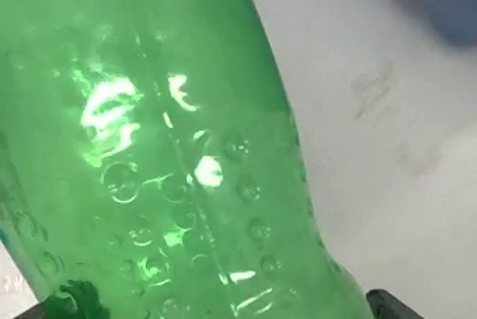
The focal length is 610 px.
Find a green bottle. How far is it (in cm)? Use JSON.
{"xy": [91, 40], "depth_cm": 8.9}
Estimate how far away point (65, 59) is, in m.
0.089
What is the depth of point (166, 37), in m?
0.090
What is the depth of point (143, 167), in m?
0.094
